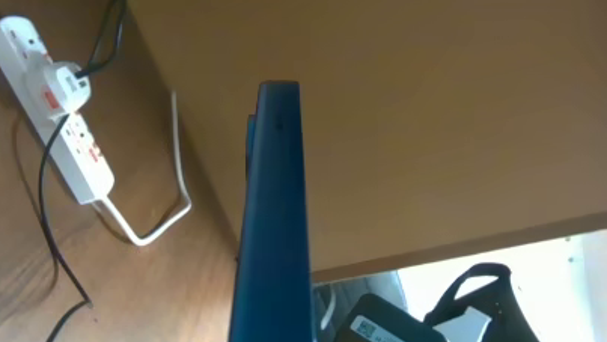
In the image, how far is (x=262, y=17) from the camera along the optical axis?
84.2cm

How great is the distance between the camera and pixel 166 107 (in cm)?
87.9

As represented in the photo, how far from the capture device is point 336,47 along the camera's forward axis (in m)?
0.842

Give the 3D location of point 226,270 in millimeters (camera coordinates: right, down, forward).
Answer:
(-148, 191, 922)

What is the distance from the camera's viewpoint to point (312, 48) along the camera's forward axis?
0.848 meters

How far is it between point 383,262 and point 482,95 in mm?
368

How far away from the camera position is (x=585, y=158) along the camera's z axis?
2.804ft

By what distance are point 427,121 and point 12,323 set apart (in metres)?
0.693

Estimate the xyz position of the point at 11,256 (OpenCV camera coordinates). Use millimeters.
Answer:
(-264, 77, 423)

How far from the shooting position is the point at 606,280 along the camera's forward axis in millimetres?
2792

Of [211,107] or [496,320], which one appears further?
[211,107]

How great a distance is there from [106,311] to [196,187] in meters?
0.392

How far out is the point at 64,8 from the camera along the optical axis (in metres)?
0.650

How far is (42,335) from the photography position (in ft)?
1.401

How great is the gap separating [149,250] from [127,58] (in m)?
0.323

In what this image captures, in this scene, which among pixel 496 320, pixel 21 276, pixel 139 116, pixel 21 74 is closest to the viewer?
pixel 496 320

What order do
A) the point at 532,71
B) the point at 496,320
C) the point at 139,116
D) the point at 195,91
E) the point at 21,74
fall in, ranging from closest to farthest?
the point at 496,320
the point at 21,74
the point at 139,116
the point at 532,71
the point at 195,91

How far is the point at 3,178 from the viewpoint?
1.468 feet

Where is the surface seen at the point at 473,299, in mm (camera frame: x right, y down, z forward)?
(97, 74, 279)

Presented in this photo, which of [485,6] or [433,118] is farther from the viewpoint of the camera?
[433,118]

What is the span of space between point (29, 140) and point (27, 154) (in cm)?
1.7

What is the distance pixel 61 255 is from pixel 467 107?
2.187ft

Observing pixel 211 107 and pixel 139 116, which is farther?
pixel 211 107
